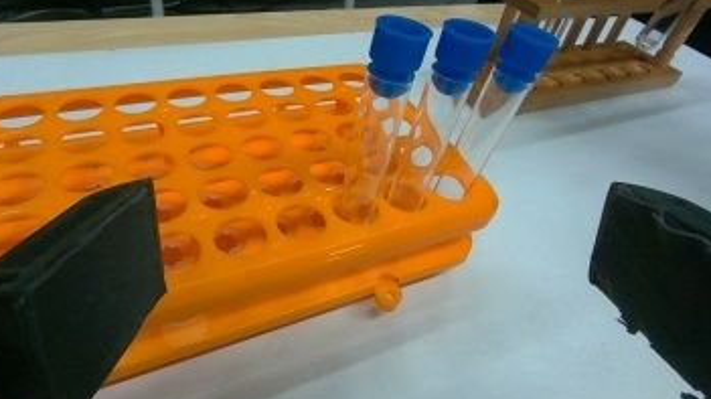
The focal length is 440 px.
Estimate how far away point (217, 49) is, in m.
0.34
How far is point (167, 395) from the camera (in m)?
0.15
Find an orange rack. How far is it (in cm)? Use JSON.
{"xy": [238, 138], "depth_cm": 19.0}
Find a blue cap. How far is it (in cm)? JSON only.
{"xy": [466, 39], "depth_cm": 12.7}
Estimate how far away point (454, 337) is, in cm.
18.9
